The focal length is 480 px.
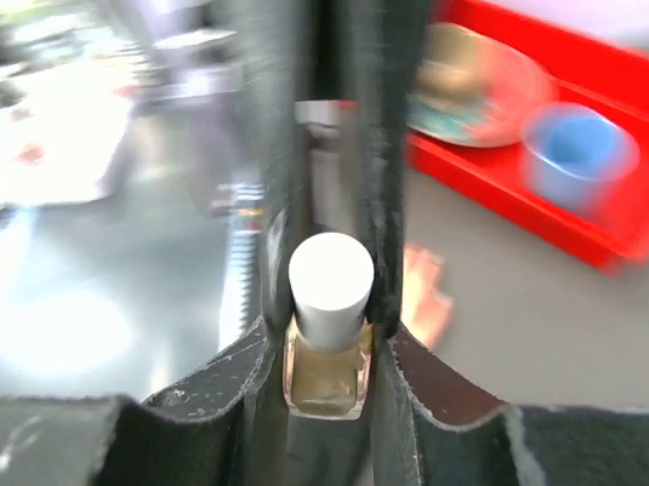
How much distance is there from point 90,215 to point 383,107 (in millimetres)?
739

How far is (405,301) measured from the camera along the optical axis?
0.530 meters

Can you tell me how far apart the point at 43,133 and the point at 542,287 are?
754mm

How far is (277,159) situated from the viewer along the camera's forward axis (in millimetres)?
95

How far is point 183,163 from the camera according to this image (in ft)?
2.492

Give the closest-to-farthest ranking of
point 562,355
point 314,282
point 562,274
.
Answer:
point 314,282, point 562,355, point 562,274

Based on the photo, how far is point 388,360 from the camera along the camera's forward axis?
98mm

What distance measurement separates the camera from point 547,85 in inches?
26.75

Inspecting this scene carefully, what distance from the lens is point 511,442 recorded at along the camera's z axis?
0.123ft

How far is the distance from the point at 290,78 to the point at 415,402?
63 millimetres

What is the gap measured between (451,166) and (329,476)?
387 mm

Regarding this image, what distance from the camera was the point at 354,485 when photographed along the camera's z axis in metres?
0.430

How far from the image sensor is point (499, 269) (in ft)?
1.830

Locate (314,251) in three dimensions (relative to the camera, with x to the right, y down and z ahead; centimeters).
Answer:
(-0.2, 0.2, 8.7)

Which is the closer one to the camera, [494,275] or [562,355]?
[562,355]

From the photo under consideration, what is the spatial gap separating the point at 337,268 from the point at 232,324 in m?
0.517

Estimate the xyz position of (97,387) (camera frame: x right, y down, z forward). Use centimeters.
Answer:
(-26.9, 17.1, 57.2)

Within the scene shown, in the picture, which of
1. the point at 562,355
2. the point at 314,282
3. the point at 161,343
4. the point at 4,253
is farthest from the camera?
the point at 4,253

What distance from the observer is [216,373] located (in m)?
0.089

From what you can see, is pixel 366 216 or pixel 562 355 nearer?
pixel 366 216

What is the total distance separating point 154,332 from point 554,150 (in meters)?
0.519

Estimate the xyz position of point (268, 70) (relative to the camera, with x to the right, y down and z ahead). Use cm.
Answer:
(-1.0, -3.2, 9.0)

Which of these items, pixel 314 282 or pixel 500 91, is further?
pixel 500 91
